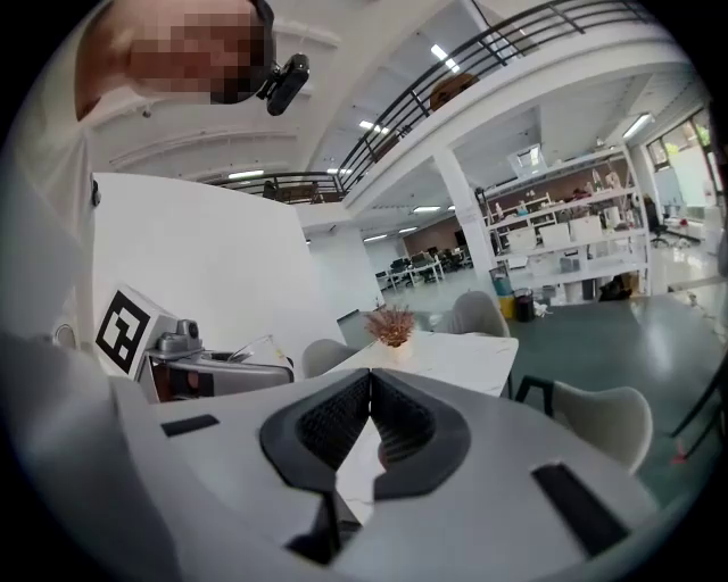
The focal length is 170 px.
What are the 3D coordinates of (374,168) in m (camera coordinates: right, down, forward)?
(0.106, -2.067, 2.681)

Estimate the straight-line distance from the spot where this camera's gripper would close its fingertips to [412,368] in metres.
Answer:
0.575

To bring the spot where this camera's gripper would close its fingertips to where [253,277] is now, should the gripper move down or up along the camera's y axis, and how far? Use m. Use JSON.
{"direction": "up", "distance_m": 0.115}

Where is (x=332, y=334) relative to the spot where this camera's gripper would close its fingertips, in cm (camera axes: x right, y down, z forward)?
(-34.0, 41.7, 149.5)

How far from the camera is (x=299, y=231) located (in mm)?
1661

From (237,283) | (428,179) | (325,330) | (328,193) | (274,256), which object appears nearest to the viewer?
(237,283)

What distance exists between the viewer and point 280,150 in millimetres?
4698

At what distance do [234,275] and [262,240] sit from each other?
0.414 meters

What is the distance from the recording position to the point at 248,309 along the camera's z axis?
1058 mm

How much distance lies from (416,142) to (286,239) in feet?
7.272

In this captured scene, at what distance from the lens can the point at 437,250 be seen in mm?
6150

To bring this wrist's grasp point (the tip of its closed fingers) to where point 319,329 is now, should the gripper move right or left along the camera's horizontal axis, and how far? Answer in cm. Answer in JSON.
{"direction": "left", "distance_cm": 44.2}

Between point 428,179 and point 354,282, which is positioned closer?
point 428,179

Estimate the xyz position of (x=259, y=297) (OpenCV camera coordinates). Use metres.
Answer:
(-0.813, 0.083, 1.158)

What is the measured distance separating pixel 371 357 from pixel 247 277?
1.053 m

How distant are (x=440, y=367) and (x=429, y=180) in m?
3.978

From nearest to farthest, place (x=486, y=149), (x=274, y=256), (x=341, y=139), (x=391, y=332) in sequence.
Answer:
1. (x=391, y=332)
2. (x=274, y=256)
3. (x=486, y=149)
4. (x=341, y=139)

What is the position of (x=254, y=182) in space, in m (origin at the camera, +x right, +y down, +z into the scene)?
(-2.730, -2.476, 3.282)

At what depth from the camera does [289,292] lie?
4.527 ft

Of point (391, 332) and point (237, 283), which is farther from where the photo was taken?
point (237, 283)

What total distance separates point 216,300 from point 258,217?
0.831 m

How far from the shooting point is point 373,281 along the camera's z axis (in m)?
5.493

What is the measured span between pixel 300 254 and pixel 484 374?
165.0 centimetres

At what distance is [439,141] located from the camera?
5.793 feet

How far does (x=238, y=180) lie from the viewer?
2608 millimetres

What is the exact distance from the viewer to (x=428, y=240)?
20.833ft
